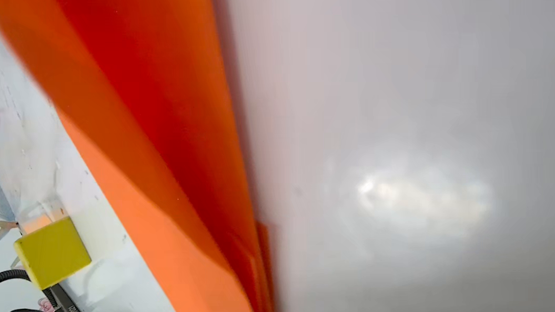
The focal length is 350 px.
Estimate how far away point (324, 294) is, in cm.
6.1
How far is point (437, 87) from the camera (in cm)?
3.4
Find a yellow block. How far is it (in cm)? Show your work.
Position in the image: (51, 250)
Edges: (40, 228), (65, 277)
Span in the image = sqrt((65 - 40)^2 + (277 - 228)^2) = 55 px
True span: about 2.9 cm
Distance from the camera = focal length * true span / span in the image = 350 * 2.9 / 55 = 18.5 cm
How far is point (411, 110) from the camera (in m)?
0.037
